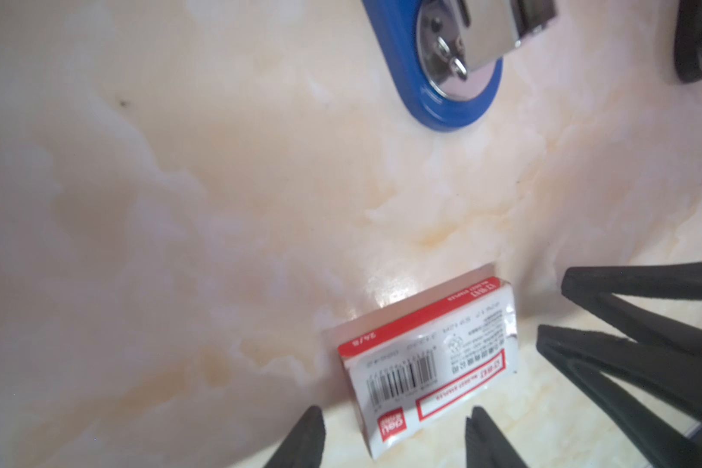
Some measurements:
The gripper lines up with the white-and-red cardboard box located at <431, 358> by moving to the right.
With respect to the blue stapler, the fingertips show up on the left side of the frame.
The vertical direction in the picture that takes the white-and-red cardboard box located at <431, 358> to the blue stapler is up.
